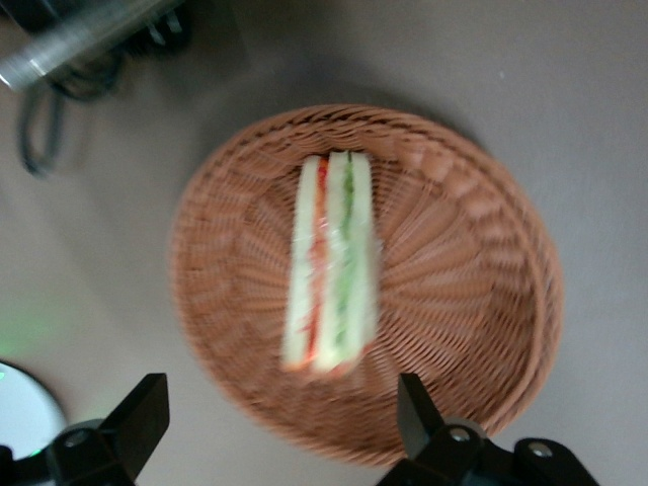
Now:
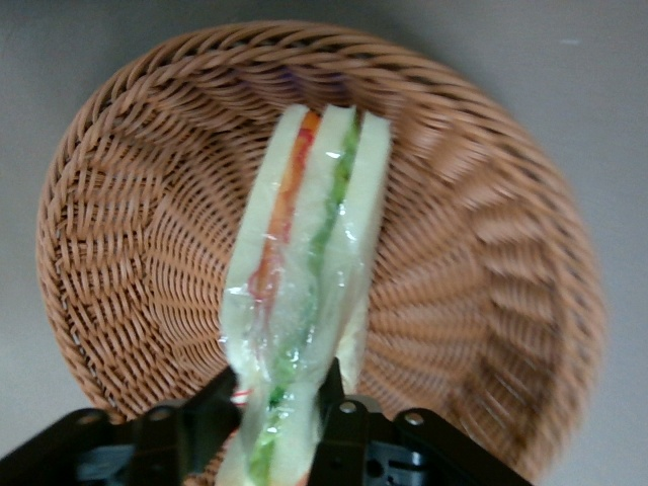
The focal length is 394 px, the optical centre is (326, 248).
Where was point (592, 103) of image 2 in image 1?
[525, 113]
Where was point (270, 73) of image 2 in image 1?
[308, 137]
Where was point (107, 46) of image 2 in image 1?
[192, 135]
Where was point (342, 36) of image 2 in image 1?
[349, 109]
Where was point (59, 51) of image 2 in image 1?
[161, 144]
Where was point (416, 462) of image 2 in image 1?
on the gripper
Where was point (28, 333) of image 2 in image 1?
[152, 350]
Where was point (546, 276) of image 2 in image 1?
[515, 235]
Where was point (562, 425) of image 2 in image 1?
[551, 339]
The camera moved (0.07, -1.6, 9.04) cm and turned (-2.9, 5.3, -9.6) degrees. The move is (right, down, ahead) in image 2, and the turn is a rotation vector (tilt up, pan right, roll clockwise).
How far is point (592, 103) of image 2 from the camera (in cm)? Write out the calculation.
Match in image 1: (525, 113)
Lens distortion: small
With the camera's turn undone = (525, 113) rotated by (2.9, -5.3, 9.6) degrees = (505, 128)
Shift in x = 505 - 592 = -87 px
Pixels from centre = 505 - 326 = 179 px
Depth = (focal length * move right - pixels from centre * move ahead) / shift = (394 * 0.07 - 179 * 9.04) / (-87) = (27.58 - 1618.16) / (-87) = -1590.58 / (-87) = 18.3 cm
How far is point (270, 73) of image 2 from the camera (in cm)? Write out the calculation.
Match in image 1: (308, 137)
Lens distortion: small
With the camera's turn undone = (308, 137) rotated by (2.9, -5.3, 9.6) degrees = (292, 110)
Shift in y = 110 - 73 = 37 px
Pixels from centre = 110 - 248 = -138 px
Depth = (focal length * move down - pixels from centre * move ahead) / shift = (394 * (-1.6) - (-138) * 9.04) / 37 = (-630.4 - (-1247.52)) / 37 = 617.12 / 37 = 16.7 cm
